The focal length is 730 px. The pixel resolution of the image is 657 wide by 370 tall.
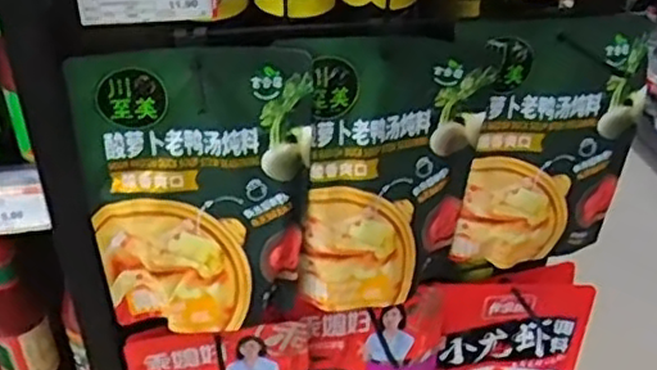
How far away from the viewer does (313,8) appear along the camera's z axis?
1.811 ft

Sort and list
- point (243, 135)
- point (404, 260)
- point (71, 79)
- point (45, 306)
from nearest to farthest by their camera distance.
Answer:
point (71, 79) → point (243, 135) → point (404, 260) → point (45, 306)

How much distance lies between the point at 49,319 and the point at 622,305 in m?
1.600

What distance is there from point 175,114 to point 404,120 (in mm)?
188

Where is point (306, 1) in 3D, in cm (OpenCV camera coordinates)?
(-1.7, -13.8, 54.9)

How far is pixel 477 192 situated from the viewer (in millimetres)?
673

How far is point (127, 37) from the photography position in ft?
1.749

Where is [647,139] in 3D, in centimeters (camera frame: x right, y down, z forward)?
(101.8, -14.5, 227.5)

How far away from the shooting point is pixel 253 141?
594 mm

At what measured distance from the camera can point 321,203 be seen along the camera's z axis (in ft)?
2.059

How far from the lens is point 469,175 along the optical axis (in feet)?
2.187

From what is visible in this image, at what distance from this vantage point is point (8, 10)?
0.492 m

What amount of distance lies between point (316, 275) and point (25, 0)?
32.9cm

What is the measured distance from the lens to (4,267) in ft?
2.329

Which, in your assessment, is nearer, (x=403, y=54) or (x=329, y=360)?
(x=403, y=54)

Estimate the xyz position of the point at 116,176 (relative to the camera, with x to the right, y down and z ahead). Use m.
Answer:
(-0.169, -0.007, 0.596)

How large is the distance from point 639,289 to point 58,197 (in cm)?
177.1

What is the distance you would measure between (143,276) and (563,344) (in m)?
0.469

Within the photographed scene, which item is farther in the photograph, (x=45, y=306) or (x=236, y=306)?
(x=45, y=306)

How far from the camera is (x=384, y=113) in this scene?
0.607 meters

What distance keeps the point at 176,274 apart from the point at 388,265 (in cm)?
18.5

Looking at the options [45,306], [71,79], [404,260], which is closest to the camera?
[71,79]
